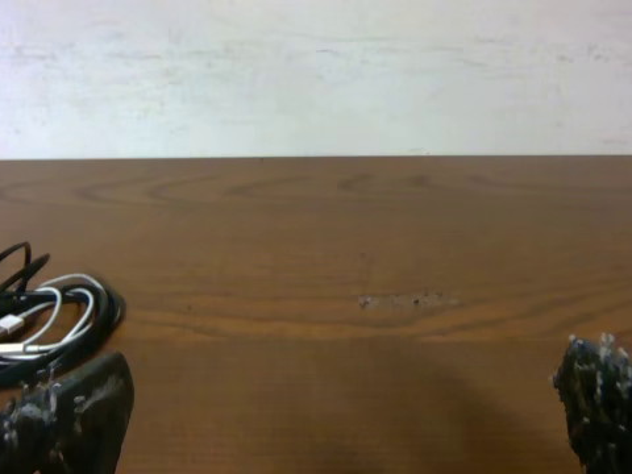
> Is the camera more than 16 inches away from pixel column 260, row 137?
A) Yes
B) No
A) Yes
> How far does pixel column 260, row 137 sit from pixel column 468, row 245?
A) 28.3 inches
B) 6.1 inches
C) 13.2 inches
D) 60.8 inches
C) 13.2 inches
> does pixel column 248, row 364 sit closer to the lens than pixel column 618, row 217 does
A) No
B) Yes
B) Yes
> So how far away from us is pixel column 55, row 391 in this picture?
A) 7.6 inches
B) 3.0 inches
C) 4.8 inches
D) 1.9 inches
B) 3.0 inches
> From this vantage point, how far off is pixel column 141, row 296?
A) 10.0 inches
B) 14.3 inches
B) 14.3 inches
